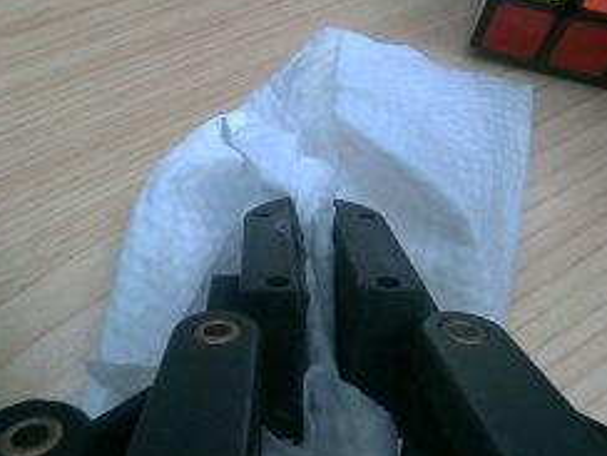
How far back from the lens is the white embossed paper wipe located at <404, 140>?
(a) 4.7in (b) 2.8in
a
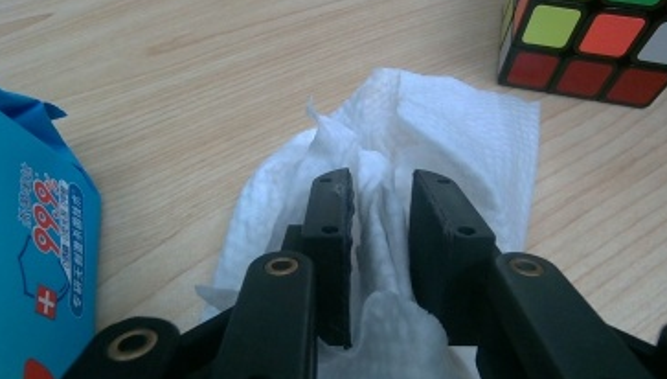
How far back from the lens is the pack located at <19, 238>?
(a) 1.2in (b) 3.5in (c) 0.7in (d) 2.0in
b
